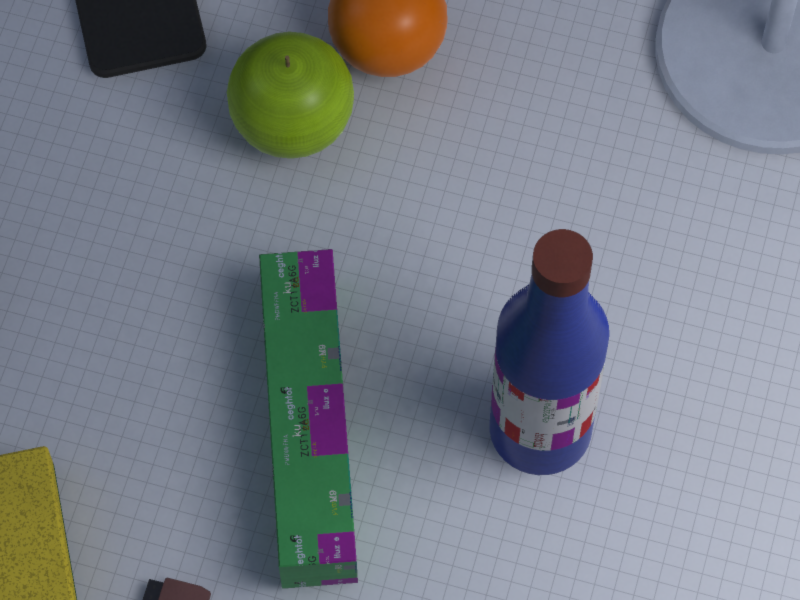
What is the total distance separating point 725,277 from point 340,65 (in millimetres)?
263

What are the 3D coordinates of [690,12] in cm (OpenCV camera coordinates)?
(18.1, -17.9, 154.4)

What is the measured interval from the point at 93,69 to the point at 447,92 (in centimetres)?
22.0

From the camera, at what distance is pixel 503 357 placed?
131.6 centimetres

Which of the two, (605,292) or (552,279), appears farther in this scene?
(605,292)

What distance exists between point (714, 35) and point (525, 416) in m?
0.318

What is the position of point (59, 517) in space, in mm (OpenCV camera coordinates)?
(-192, 123, 1394)

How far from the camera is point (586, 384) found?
132.3cm

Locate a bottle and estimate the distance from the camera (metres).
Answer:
(549, 360), 1.294 metres

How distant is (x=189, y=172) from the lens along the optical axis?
151.4 centimetres

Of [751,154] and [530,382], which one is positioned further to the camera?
[751,154]

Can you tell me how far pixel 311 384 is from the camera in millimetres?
1413

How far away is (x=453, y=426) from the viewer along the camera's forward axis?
4.738 ft

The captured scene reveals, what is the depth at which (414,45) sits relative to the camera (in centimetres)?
149.4

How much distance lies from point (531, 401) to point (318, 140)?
0.239 m

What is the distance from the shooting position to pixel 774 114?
4.966ft

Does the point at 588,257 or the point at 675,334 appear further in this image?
the point at 675,334

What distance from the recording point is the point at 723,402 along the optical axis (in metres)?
1.450
